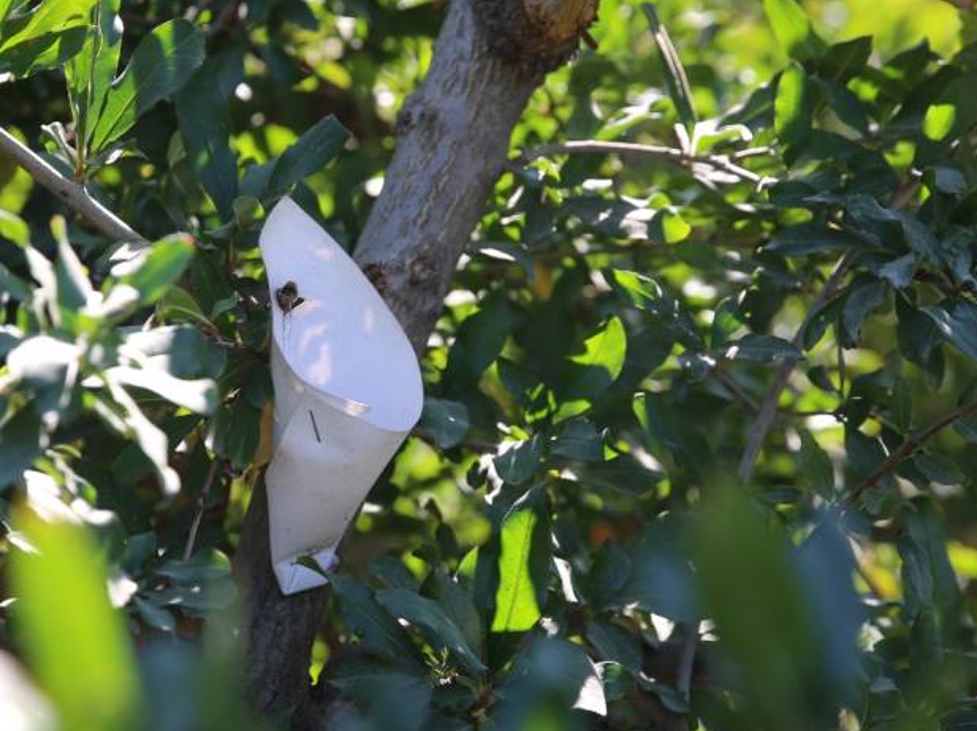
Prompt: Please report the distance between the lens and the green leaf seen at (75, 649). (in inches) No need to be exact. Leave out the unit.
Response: 20

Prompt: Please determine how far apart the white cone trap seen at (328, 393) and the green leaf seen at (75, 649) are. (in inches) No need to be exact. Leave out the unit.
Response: 11

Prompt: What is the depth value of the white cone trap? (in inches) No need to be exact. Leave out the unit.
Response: 31

